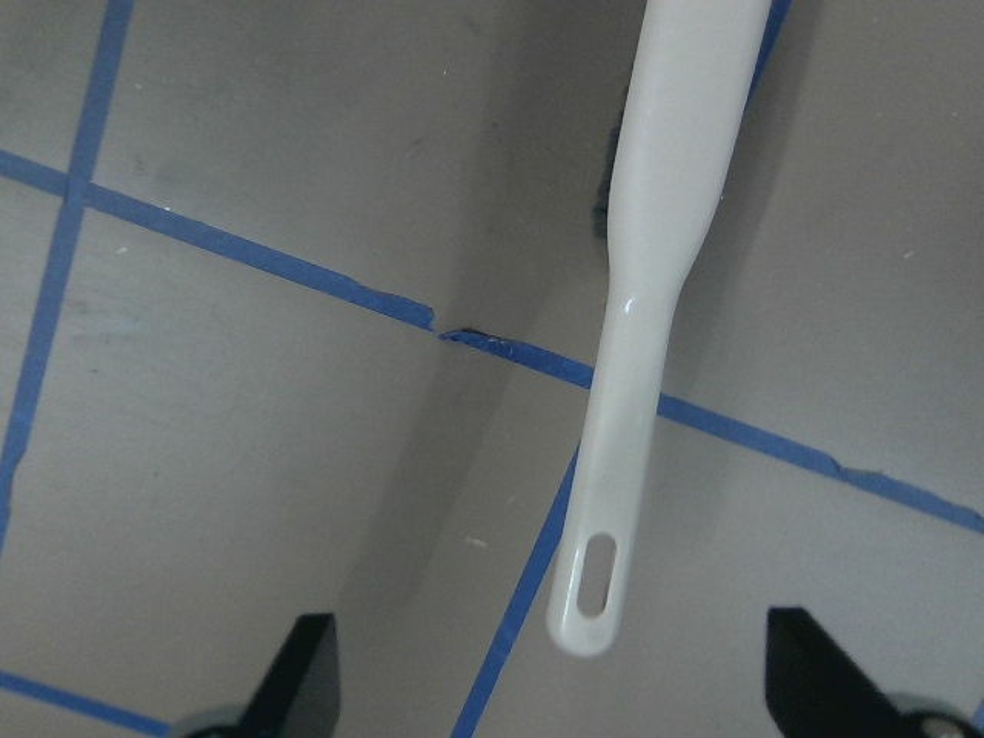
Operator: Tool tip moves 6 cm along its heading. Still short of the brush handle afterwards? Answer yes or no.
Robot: yes
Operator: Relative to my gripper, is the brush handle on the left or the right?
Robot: Easy: right.
